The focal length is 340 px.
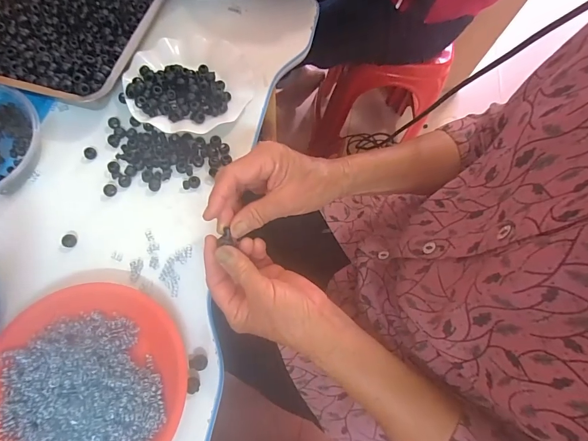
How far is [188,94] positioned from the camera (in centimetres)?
47.5

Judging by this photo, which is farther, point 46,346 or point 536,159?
point 46,346

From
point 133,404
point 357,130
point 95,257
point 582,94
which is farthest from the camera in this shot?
point 357,130

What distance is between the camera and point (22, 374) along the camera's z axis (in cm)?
31.0

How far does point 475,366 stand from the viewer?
0.959ft

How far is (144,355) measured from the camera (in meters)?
0.348

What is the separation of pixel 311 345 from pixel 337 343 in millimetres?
24

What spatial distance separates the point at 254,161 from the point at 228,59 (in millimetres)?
301

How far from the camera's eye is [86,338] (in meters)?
0.336

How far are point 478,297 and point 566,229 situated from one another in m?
0.079

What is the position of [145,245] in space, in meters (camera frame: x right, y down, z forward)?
(-0.180, 0.030, 0.398)

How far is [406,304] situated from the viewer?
1.134 ft

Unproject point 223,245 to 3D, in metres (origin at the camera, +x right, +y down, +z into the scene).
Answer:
(-0.067, 0.023, 0.317)

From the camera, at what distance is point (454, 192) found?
36.5cm

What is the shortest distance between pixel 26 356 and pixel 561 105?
50.4 centimetres

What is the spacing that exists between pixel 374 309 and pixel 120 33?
1.759ft

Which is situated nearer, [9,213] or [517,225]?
[517,225]

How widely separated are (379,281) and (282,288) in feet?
0.512

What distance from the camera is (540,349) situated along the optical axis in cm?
23.8

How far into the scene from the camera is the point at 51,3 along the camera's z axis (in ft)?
1.593

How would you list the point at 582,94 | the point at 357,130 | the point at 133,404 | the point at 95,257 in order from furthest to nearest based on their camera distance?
the point at 357,130, the point at 95,257, the point at 133,404, the point at 582,94

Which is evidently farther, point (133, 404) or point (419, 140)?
point (419, 140)

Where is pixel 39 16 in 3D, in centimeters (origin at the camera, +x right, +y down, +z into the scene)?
(-38.0, -30.4, 47.6)
